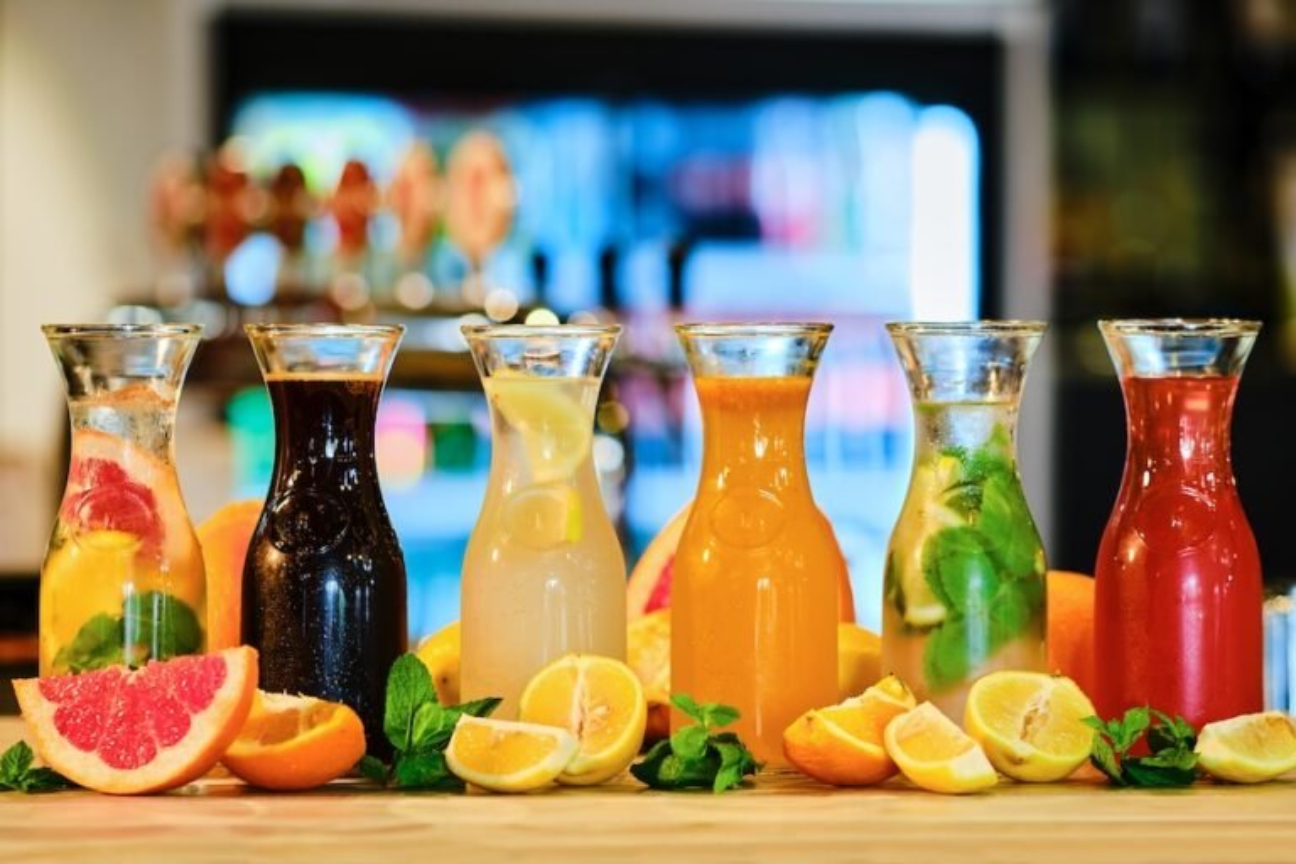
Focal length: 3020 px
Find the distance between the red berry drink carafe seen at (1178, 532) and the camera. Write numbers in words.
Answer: Five feet.
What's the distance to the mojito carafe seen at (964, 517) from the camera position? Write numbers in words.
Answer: Five feet.
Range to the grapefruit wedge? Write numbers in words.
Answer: Four feet.
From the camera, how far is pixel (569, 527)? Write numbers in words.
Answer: Five feet.
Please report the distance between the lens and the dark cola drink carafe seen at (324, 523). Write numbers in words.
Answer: Five feet.
